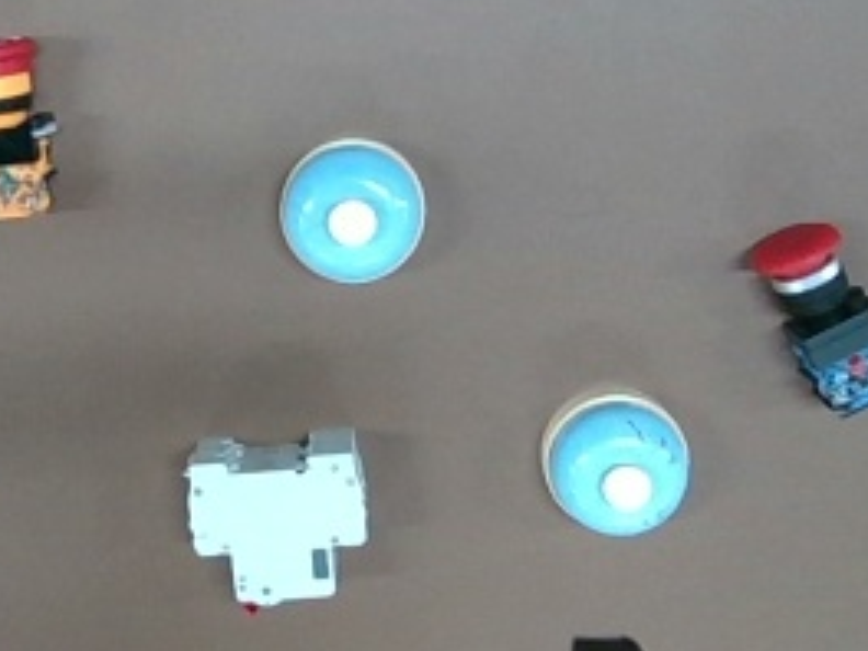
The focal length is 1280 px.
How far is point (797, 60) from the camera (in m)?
0.548
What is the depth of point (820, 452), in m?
0.574
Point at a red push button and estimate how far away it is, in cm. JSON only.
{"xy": [826, 307], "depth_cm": 53.7}
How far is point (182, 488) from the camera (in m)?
0.599
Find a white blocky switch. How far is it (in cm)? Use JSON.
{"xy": [277, 521], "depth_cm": 56.1}
